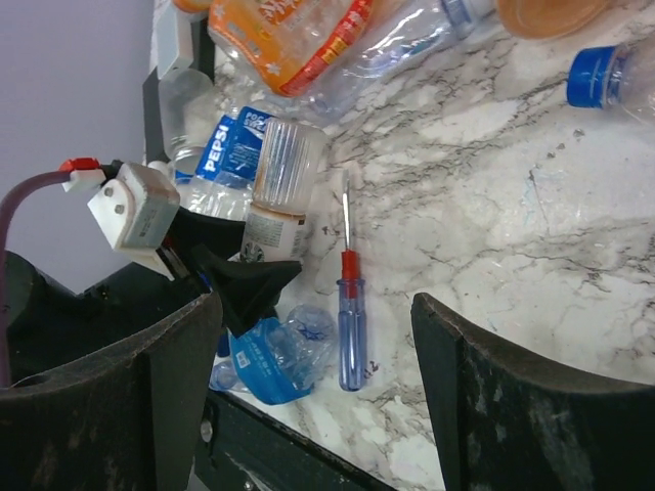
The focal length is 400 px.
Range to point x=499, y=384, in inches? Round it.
3in
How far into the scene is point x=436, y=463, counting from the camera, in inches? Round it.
12in
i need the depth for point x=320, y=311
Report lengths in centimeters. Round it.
38cm
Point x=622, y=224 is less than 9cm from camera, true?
nope
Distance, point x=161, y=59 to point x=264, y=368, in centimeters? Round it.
48cm
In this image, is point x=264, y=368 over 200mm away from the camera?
yep
